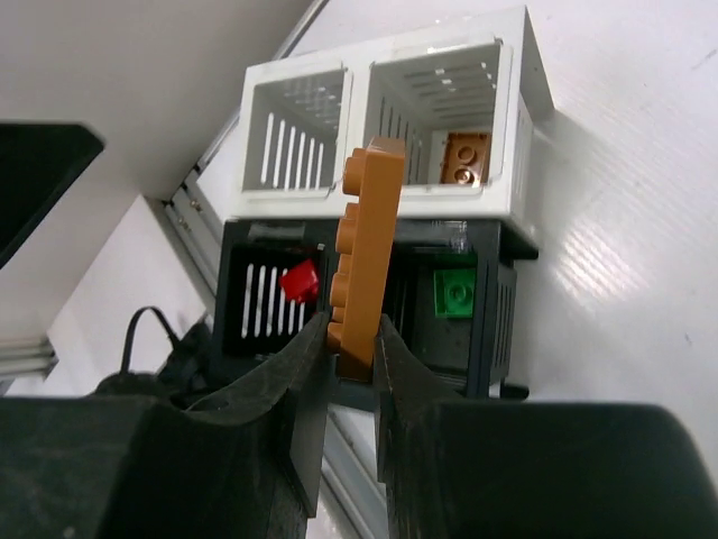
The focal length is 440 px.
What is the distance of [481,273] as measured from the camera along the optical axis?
8.40 inches

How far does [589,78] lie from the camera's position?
31.8 centimetres

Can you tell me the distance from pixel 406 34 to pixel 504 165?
0.10 m

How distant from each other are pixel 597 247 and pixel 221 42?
1.380ft

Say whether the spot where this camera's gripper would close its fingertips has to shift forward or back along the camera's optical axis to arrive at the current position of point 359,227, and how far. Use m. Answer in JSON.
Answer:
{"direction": "back", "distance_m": 0.042}

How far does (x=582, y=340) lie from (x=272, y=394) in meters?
0.28

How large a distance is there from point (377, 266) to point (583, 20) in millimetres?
321

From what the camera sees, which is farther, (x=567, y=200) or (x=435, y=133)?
(x=435, y=133)

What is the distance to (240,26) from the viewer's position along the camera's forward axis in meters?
0.46

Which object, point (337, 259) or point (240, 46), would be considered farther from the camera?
point (240, 46)

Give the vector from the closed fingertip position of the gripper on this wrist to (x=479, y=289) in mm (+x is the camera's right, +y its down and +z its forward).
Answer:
(59, -8, 64)

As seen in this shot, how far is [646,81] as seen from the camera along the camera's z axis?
0.985ft

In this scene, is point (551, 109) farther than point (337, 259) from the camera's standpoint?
Yes

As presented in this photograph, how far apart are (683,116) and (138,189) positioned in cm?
55.5

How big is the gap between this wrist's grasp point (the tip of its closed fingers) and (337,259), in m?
0.11

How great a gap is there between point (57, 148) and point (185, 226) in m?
0.38

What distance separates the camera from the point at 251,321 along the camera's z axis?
1.029 ft

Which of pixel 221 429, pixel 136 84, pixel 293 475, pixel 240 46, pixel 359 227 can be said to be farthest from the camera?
pixel 240 46

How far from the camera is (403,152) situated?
10.6 centimetres

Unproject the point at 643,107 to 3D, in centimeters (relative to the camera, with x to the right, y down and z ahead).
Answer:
(18.9, -11.0, 30.0)

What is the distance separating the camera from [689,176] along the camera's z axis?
284 millimetres

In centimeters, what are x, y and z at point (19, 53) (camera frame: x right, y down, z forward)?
(-30.2, -18.4, 37.7)

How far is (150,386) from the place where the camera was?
355 mm

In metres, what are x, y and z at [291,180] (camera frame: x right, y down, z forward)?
(-0.060, -0.066, 0.339)

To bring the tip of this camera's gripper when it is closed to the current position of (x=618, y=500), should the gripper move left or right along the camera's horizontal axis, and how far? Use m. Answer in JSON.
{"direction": "right", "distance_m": 0.023}

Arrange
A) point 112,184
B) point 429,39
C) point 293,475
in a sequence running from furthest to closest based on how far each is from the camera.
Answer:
1. point 112,184
2. point 429,39
3. point 293,475

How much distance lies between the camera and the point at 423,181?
33.7cm
